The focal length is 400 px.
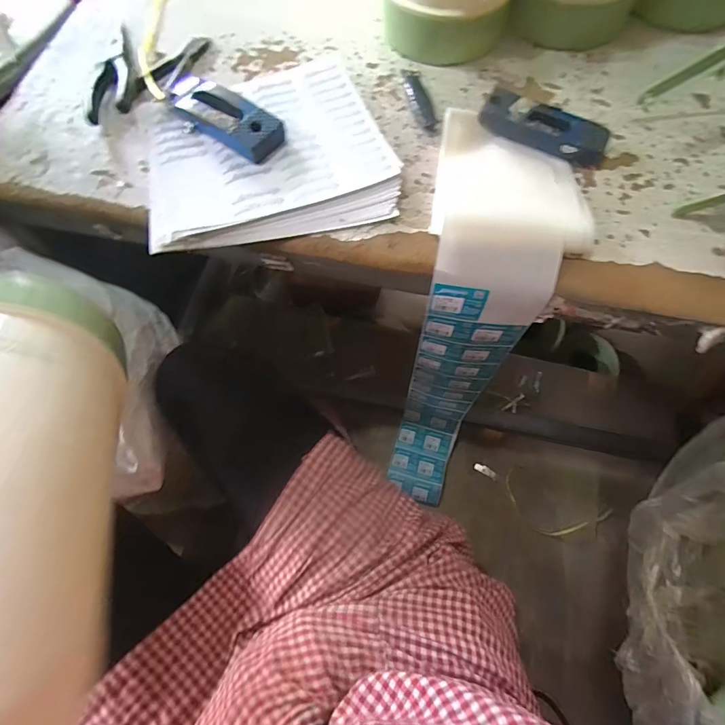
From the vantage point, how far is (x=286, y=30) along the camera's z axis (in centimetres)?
52.7

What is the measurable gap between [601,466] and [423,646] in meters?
0.692

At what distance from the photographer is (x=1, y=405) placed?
0.274 metres

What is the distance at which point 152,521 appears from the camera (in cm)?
76.7

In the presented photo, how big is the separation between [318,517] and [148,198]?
370mm

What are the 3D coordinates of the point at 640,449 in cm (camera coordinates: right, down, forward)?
(61.5, 19.3, 89.2)

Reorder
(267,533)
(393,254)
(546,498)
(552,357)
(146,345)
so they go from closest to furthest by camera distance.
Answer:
(393,254)
(267,533)
(146,345)
(546,498)
(552,357)

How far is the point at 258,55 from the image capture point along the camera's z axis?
0.507 meters

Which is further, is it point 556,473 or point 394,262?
point 556,473

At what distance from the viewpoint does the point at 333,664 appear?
335 millimetres

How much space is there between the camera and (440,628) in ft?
1.229

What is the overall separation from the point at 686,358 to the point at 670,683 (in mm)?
874

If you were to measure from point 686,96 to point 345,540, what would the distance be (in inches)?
24.67

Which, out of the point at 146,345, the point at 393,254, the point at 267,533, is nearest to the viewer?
the point at 393,254

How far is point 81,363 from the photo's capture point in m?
0.335

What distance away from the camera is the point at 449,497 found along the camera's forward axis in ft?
2.836

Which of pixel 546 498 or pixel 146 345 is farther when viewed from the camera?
pixel 546 498

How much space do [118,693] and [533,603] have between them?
0.738 meters

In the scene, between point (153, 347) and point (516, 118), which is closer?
point (516, 118)

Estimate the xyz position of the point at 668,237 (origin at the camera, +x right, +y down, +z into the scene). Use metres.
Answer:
(0.300, -0.122, 0.395)

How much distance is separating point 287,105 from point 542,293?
34.6cm

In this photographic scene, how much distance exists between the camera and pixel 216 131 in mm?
417

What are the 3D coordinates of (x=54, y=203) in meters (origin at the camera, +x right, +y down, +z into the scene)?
(-0.324, -0.168, 0.425)
